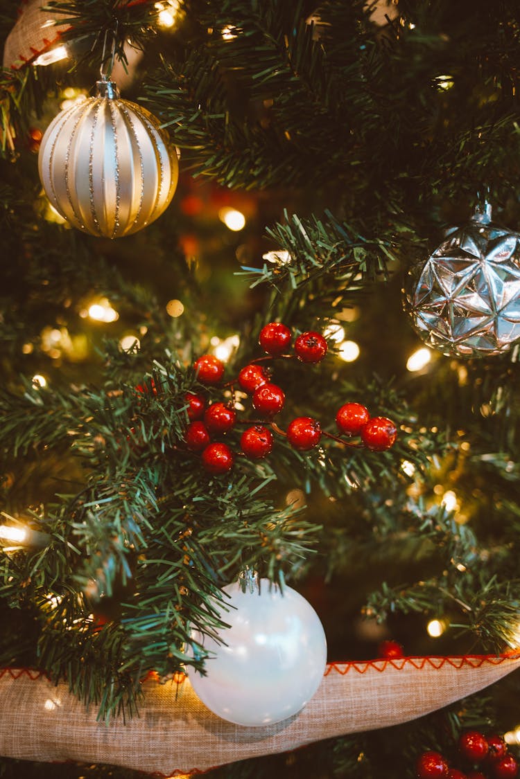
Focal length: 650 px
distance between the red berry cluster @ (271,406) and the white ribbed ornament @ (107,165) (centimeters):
13
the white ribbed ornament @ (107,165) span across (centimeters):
6
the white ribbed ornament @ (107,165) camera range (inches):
11
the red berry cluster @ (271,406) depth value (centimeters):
30
